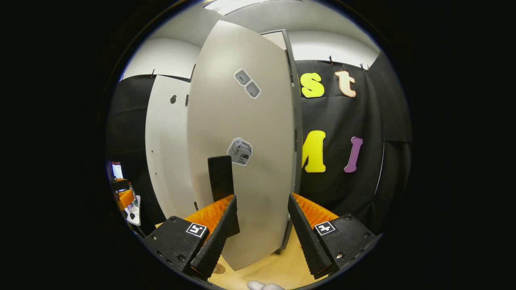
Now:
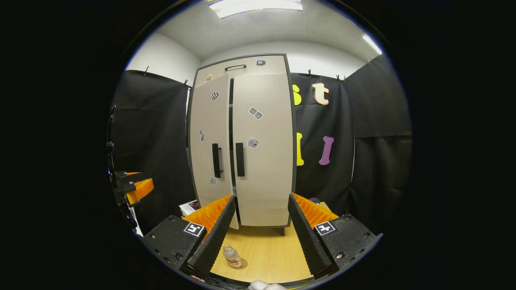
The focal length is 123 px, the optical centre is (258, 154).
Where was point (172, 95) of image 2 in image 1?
hidden
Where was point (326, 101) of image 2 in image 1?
[353, 93]
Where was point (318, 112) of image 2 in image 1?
[344, 106]
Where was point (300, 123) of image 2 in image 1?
[323, 118]
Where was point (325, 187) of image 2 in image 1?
[346, 199]
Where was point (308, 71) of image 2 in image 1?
[329, 58]
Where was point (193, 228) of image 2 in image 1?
on the gripper
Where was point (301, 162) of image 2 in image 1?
[322, 169]
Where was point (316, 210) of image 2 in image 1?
on the gripper
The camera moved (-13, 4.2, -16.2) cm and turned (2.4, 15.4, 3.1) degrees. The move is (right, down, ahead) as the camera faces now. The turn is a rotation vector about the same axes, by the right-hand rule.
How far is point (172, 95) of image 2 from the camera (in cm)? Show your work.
In image 1: hidden, so can't triangulate
Depth ≈ 79.5 cm
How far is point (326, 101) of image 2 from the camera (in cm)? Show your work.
In image 1: (353, 93)
Lens distortion: too large to triangulate
Depth ≈ 85.8 cm
